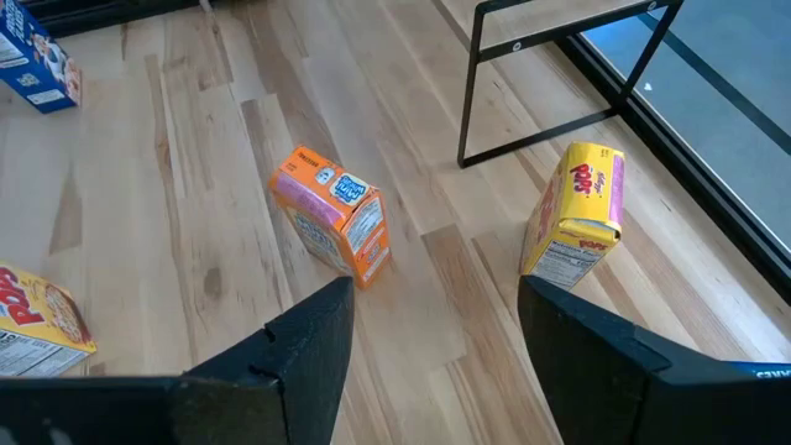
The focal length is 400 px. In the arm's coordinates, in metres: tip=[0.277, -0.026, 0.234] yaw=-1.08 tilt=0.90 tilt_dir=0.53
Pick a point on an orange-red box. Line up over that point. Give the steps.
Orange-red box: pixel (331, 215)
Going straight down, the gripper lands at: (430, 404)
Gap right in the picture ≈ -0.064 m
Gap up in the picture ≈ 0.100 m
Picture right, in the arm's axes = (cos(yaw), sin(yaw)) = (cos(-1.08), sin(-1.08)) = (0.471, -0.882)
Picture up, in the arm's axes = (-sin(yaw), cos(yaw)) = (0.882, 0.471)
Move = gap right · picture right + gap up · picture up = -0.064 · (0.471, -0.882) + 0.100 · (0.882, 0.471) = (0.058, 0.104) m
Goal = tip + move = (0.277, -0.026) + (0.058, 0.104) = (0.335, 0.078) m
Length of the move = √(0.058² + 0.104²) = 0.119 m
Lined up before moving (within 0.02 m)? 0.119 ≥ 0.02, so no
